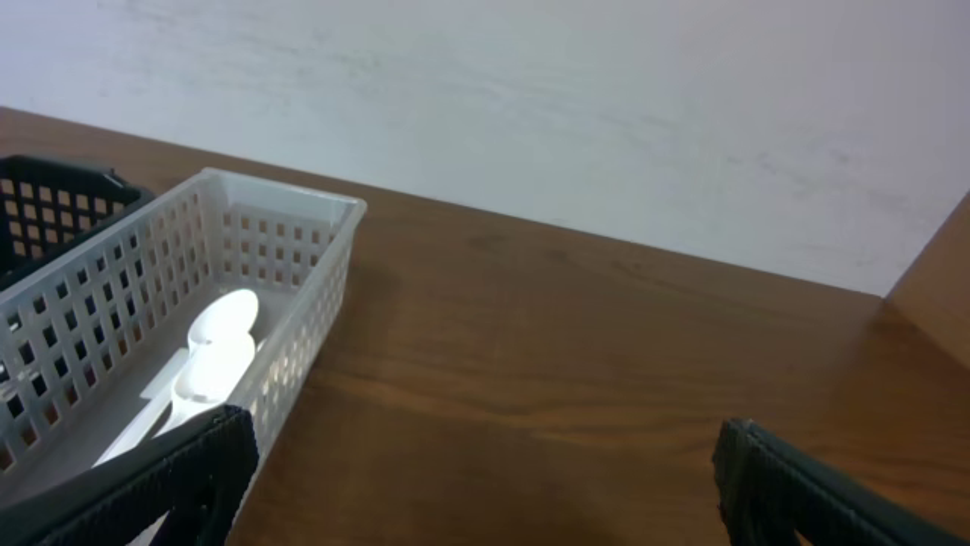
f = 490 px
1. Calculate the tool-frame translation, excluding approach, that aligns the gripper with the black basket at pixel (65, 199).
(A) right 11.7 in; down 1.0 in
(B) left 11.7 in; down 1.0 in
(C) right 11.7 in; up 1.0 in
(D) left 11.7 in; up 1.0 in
B
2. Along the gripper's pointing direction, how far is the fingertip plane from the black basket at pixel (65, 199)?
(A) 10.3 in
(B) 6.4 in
A
